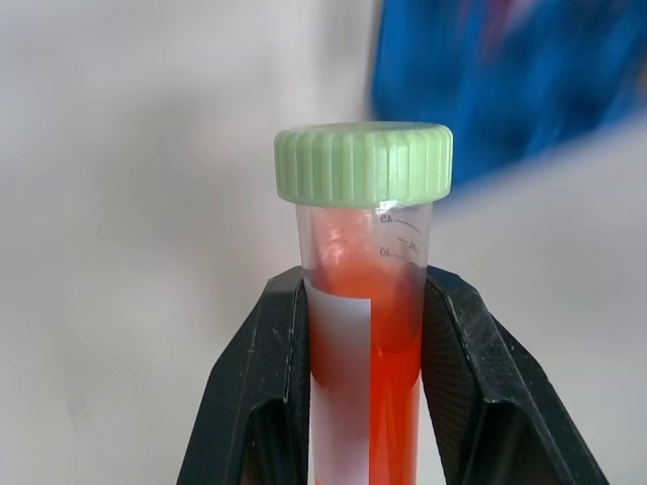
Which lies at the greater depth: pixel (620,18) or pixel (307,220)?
pixel (620,18)
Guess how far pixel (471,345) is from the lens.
6.4 centimetres
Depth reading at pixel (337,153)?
6.8 centimetres
